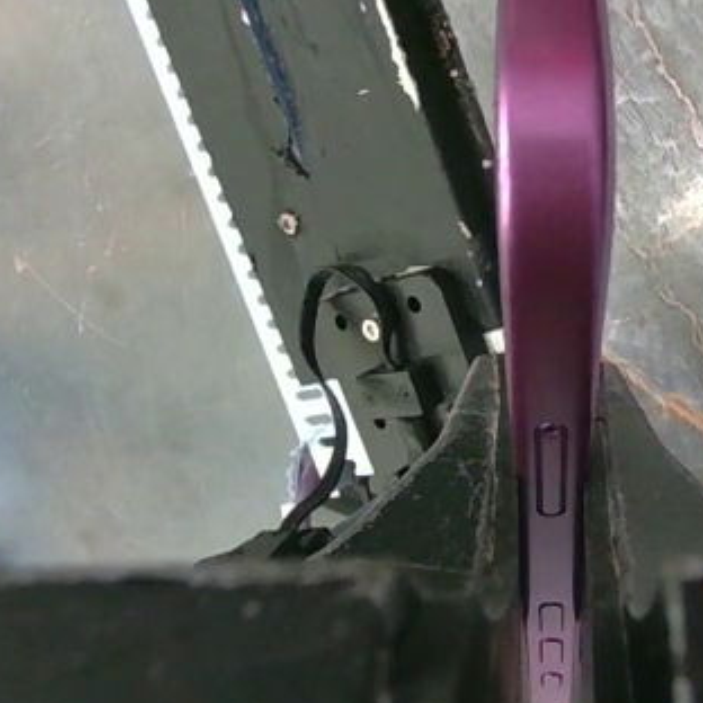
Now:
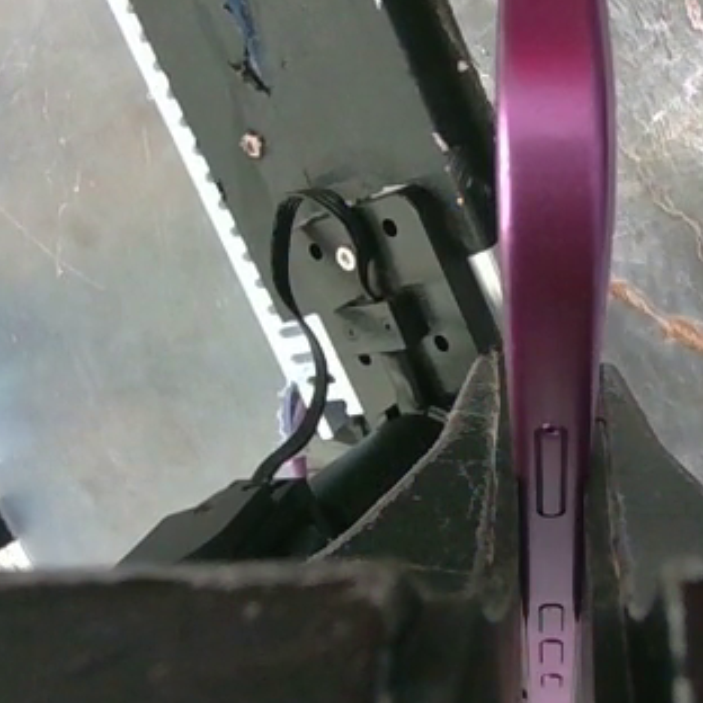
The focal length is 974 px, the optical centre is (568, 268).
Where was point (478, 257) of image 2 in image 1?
[492, 334]
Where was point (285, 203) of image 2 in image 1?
[315, 276]
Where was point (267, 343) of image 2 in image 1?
[283, 406]
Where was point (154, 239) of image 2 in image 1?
[180, 304]
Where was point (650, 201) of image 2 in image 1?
[652, 292]
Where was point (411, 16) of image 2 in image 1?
[444, 119]
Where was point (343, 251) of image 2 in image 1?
[369, 323]
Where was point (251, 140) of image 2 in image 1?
[287, 219]
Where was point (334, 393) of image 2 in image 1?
[349, 454]
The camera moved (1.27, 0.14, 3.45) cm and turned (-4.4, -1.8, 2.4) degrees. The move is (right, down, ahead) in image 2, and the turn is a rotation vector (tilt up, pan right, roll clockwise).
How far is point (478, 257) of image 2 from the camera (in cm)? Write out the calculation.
In image 1: (492, 334)
Lens distortion: small
Without the rotation = (492, 334) rotated by (4.4, 1.8, -2.4) degrees = (524, 262)
Parallax in x = 524 - 478 = 46 px
Pixels from centre = 524 - 568 = -44 px
Depth = (focal length × move right - pixels from centre × move ahead) / parallax = (974 × 1.27 - (-44) × 3.45) / 46 = (1236.98 - (-151.8)) / 46 = 1388.78 / 46 = 30.2 cm
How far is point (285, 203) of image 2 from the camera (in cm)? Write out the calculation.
In image 1: (315, 276)
Lens distortion: small
Without the rotation = (315, 276) rotated by (4.4, 1.8, -2.4) degrees = (346, 211)
Parallax in x = 346 - 285 = 61 px
Pixels from centre = 346 - 568 = -222 px
Depth = (focal length × move right - pixels from centre × move ahead) / parallax = (974 × 1.27 - (-222) × 3.45) / 61 = (1236.98 - (-765.9)) / 61 = 2002.88 / 61 = 32.8 cm
